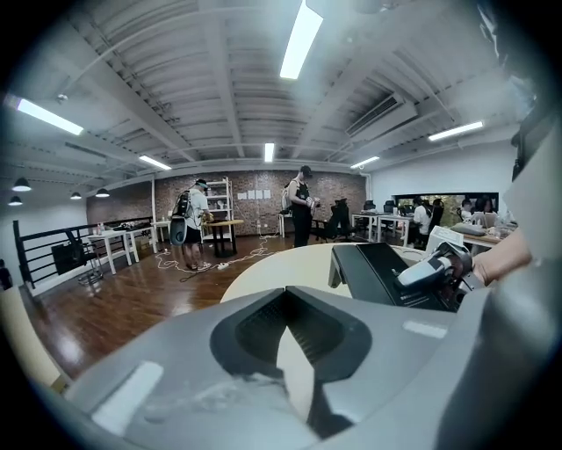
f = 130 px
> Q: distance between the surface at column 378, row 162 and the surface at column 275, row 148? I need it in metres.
Around 3.70 meters.
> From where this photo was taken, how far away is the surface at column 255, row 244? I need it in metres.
3.55 meters or so.
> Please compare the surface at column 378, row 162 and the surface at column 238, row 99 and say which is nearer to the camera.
the surface at column 238, row 99
